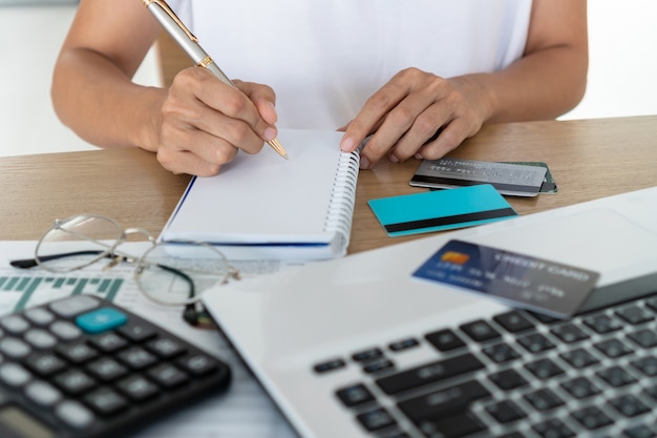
Input: Could you work out the distance between the white credit card at pixel (480, 175) and the eyeglasses at pixel (150, 267) (mm)? Reply in plain English.
Output: Measured in 3D, the distance from the white credit card at pixel (480, 175) to the eyeglasses at pixel (150, 267) is 239 millimetres.
Input: How long is the eyeglass lens at pixel (77, 243) please (mm)? Reply in plain English.
Output: End to end, the eyeglass lens at pixel (77, 243) spans about 52 millimetres.
Input: Guess the length of the eyeglasses. Give it in mm. Reply in plain English.
Output: From one end to the other, the eyeglasses is roughly 114 millimetres.
Input: What's the real length of the teal credit card at pixel (441, 210), longest dimension (mm)? Reply in plain English.
Output: The span of the teal credit card at pixel (441, 210) along its longest direction is 82 millimetres.
